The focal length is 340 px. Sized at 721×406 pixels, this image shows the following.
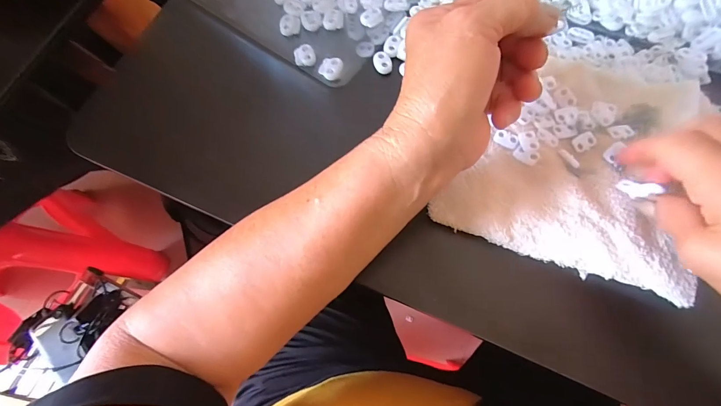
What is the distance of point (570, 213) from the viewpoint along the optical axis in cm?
24.3

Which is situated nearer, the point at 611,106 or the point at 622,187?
the point at 622,187

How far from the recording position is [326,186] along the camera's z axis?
199 mm

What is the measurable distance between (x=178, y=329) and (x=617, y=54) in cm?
40.7

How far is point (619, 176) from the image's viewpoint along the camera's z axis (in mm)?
256

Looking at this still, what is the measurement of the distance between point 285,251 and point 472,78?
0.140m

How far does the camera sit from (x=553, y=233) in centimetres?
24.1

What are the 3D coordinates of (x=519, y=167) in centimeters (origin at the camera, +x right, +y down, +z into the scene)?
(12.3, -2.8, 26.1)

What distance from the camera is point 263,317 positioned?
0.665 feet

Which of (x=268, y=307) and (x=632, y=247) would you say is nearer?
(x=268, y=307)

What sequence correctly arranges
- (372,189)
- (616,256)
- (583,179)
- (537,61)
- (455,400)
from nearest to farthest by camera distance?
1. (372,189)
2. (537,61)
3. (616,256)
4. (583,179)
5. (455,400)

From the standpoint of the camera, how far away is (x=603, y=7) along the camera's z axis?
298mm

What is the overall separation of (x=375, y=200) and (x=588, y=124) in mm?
200

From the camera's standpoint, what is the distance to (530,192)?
25.3 centimetres

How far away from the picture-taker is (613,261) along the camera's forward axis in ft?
0.759

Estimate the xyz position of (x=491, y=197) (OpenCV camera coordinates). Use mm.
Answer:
(97, -4, 251)

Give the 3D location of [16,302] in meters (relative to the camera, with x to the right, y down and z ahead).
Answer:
(-1.114, 0.324, 1.098)

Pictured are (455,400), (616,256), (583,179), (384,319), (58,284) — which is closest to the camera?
(616,256)

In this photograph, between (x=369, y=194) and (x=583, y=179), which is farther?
(x=583, y=179)

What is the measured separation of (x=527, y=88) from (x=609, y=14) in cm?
16.8

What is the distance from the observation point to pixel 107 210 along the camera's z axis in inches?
41.36

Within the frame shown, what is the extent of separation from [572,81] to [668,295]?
0.173 meters

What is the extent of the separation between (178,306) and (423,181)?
0.554 feet
